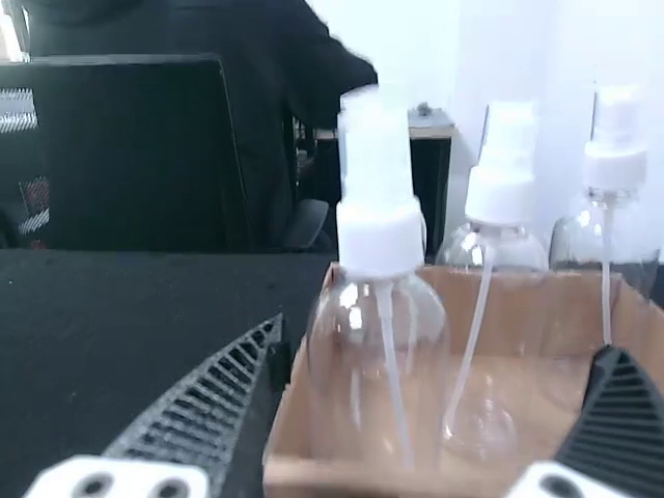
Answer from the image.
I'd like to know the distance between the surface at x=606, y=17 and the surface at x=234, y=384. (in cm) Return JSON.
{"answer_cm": 106.6}
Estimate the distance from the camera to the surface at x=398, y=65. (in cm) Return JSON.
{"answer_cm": 165.4}
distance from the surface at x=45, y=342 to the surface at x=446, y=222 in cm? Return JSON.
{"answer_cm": 163.6}
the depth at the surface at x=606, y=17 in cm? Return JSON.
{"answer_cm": 88.9}
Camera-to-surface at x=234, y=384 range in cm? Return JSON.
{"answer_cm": 10.0}
